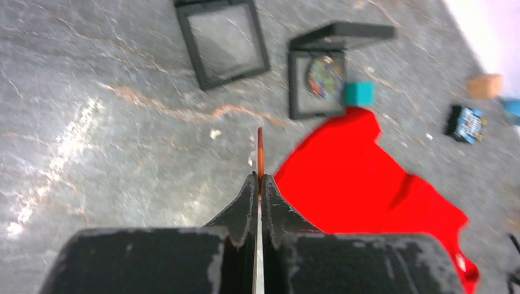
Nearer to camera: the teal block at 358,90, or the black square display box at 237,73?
the black square display box
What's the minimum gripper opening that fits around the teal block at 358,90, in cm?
approximately 3.1 cm
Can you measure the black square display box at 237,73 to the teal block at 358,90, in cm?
approximately 13.3 cm
